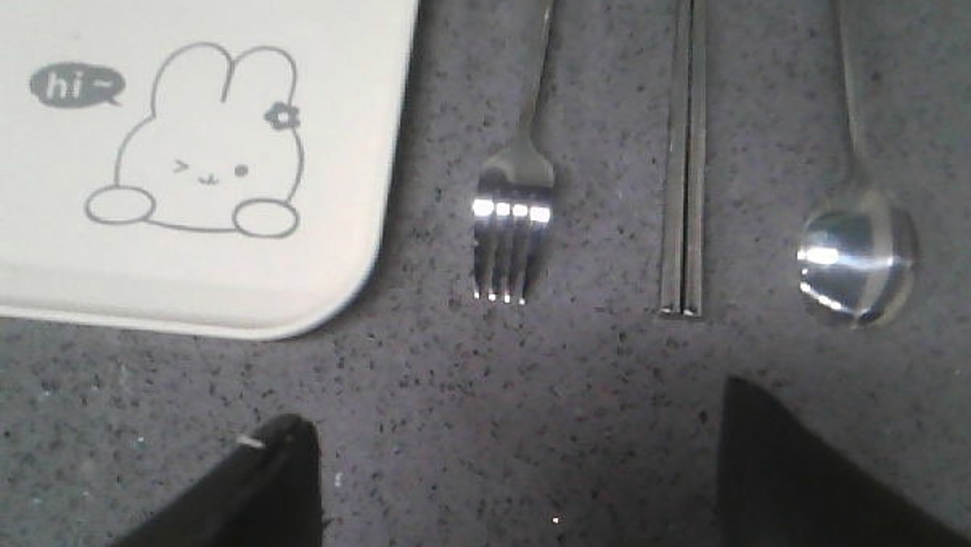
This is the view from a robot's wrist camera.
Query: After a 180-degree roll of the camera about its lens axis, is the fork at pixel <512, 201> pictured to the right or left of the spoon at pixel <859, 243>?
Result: right
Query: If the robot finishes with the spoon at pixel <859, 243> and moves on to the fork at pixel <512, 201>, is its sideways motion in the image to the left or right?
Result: left
